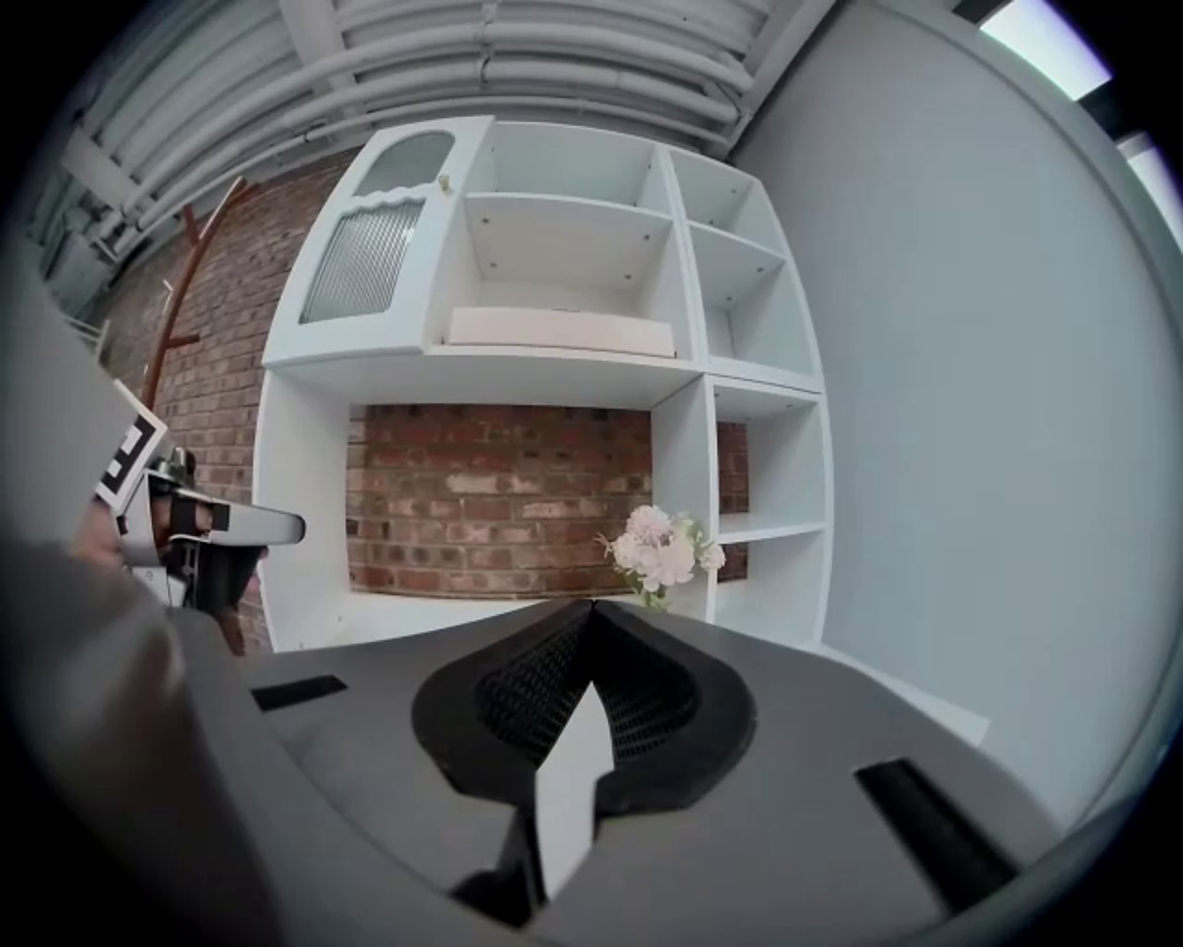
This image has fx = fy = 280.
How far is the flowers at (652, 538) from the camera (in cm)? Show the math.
True size ≈ 11.8 cm
Endpoints: (632, 513), (688, 582)
Size in the image = √((688 − 632)² + (582 − 513)²) = 89 px
Depth = focal length × true size / size in the image = 280 × 11.8 / 89 = 37.1 cm
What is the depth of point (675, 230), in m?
0.416
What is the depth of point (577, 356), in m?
0.368
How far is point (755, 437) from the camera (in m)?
0.631
